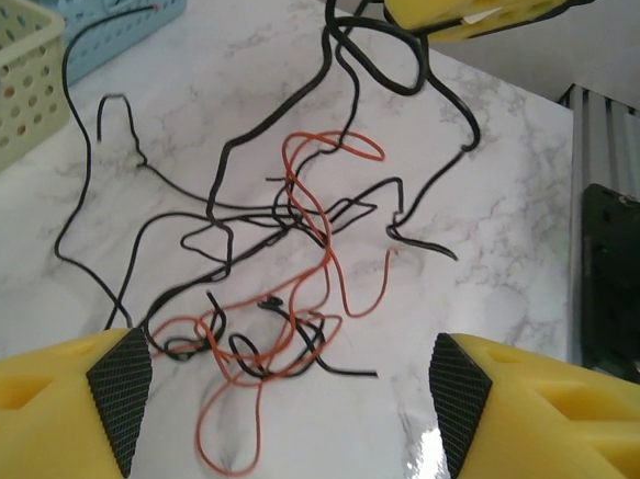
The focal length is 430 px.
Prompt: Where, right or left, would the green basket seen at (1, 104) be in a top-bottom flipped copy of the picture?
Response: Left

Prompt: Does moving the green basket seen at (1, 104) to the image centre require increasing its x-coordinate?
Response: Yes

